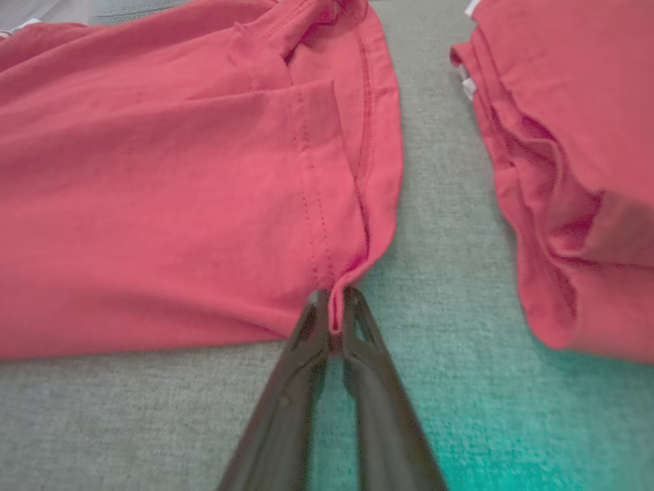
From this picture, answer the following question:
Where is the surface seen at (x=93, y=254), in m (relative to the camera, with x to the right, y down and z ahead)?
(-0.078, 0.003, 0.112)

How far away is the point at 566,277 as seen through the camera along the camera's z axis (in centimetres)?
8.6

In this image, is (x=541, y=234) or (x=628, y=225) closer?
(x=628, y=225)

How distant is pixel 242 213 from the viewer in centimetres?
11.5

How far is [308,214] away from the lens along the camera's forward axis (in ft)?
0.37

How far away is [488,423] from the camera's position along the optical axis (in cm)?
8.0

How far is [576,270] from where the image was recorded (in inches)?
3.33

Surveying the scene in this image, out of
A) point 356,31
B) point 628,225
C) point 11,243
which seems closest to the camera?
point 628,225

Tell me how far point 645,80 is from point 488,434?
11.4cm

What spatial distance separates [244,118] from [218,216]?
0.144ft

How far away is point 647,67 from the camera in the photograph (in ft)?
0.34

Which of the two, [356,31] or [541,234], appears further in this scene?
[356,31]

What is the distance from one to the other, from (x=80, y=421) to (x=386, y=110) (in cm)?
15.2

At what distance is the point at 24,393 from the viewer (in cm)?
9.4

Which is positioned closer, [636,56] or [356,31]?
[636,56]

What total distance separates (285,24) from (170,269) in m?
0.15

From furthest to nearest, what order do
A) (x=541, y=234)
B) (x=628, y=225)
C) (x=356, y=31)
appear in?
1. (x=356, y=31)
2. (x=541, y=234)
3. (x=628, y=225)

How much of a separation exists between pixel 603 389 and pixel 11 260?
18.3 centimetres

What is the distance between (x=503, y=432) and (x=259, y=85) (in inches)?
6.22

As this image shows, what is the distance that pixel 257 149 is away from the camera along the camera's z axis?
0.429 ft

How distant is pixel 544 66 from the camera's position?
4.78 inches

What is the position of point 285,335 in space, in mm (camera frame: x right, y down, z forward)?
(-12, 26, 94)

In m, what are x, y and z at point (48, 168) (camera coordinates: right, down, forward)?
(-0.108, -0.030, 0.131)
